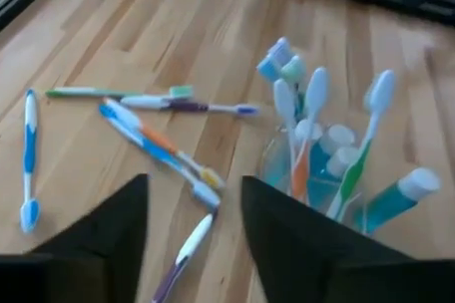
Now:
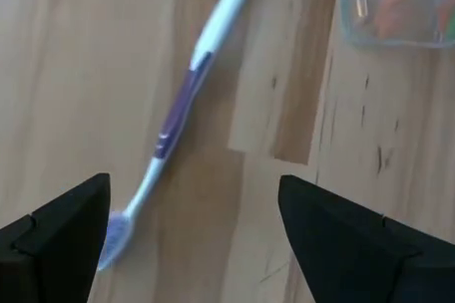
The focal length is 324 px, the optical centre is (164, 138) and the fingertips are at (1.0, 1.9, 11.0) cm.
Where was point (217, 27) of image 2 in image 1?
[191, 244]
